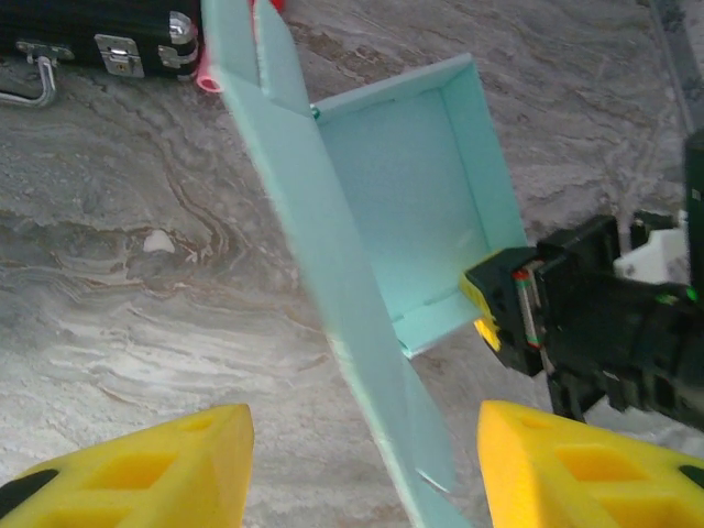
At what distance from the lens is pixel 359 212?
26.8 cm

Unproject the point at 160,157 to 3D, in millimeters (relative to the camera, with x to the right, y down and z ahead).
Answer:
(-157, -85, 342)

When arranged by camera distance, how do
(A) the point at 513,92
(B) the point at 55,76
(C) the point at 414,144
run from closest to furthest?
(C) the point at 414,144 < (B) the point at 55,76 < (A) the point at 513,92

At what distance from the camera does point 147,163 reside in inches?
13.32

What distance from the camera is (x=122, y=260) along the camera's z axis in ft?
1.032

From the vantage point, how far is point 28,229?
0.303 meters

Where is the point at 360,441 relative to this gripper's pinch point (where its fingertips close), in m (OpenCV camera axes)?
(0.001, 0.098, 0.232)

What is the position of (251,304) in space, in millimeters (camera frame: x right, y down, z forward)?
(-81, 30, 331)

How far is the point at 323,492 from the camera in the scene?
1.012 feet

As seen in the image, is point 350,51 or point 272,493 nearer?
point 272,493

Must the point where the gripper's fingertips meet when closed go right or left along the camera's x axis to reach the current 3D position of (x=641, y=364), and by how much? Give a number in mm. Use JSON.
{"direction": "right", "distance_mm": 117}

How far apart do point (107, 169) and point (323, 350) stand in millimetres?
217

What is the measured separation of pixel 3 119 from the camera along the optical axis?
0.318 m

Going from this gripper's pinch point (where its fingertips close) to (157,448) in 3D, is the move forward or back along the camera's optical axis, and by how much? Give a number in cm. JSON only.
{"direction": "back", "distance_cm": 2.2}

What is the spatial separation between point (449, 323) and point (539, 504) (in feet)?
0.701

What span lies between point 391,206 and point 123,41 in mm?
227

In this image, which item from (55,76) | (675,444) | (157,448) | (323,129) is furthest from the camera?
(675,444)

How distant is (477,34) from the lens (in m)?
0.470

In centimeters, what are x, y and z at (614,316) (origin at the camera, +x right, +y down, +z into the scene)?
(11.6, 2.3, 19.3)

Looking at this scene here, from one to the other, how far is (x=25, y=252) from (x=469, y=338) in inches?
13.53

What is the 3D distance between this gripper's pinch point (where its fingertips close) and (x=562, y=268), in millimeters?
158

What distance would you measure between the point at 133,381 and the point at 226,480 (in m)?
0.259

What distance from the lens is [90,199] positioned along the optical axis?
0.320 m

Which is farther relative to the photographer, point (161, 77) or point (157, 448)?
point (161, 77)

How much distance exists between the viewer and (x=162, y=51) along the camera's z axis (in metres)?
0.318

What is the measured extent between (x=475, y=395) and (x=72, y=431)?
0.971 feet
